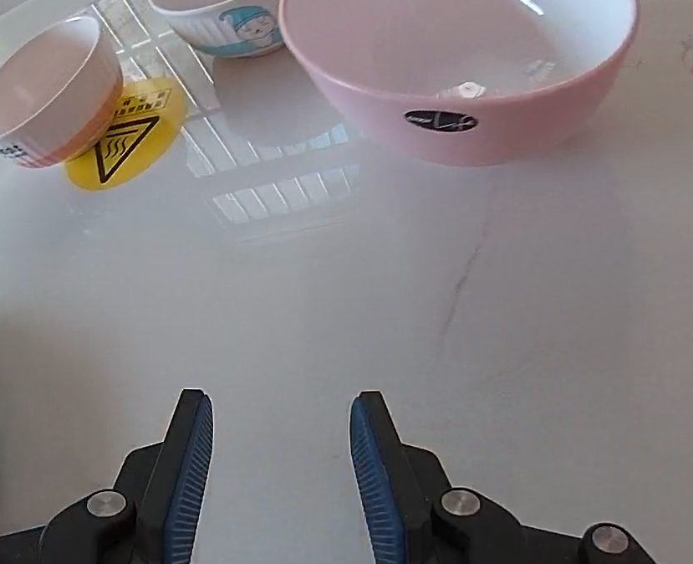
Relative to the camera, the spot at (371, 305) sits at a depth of 0.218 m.
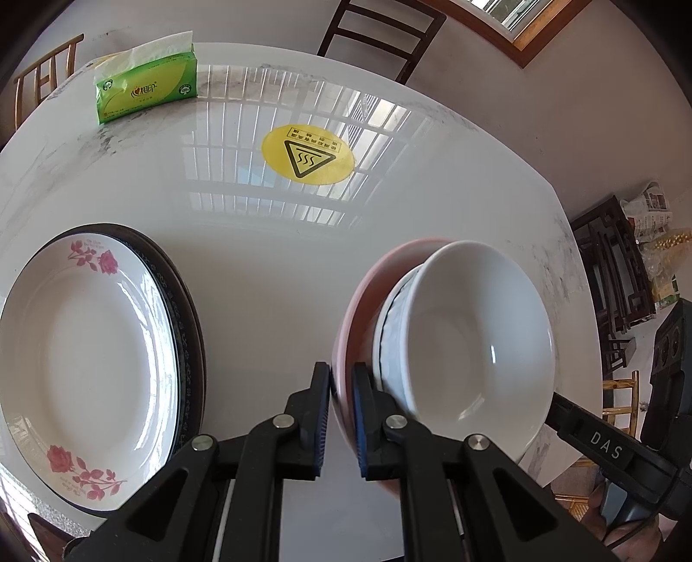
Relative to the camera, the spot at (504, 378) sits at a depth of 0.142 m.
